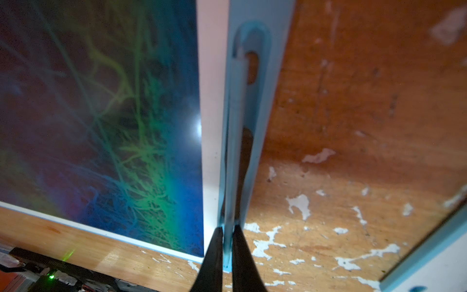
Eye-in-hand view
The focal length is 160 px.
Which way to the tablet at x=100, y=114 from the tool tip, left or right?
left

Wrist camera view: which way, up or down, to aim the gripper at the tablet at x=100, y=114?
up

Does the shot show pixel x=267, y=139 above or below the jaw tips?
above

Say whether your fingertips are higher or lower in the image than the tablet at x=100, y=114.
lower

